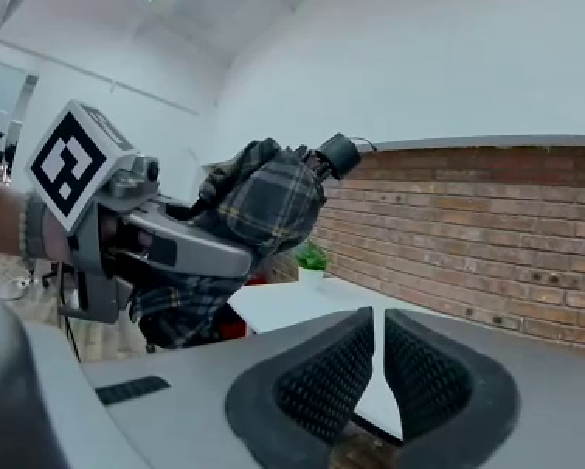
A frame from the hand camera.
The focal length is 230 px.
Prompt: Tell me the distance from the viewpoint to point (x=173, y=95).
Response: Around 3.11 meters.

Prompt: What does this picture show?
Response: A hand-held gripper with a patterned marker cube holds up dark plaid fabric near a white table with a potted plant, beside a brick wall, while another gripper's jaws fill the foreground.

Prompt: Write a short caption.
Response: A gripper lifts a dark plaid item in a room with a brick wall.

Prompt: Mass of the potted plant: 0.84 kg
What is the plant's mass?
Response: 0.84 kg

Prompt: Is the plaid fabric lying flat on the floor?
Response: No, it's held up.

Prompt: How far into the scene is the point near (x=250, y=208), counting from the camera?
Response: That's 0.19 meters.

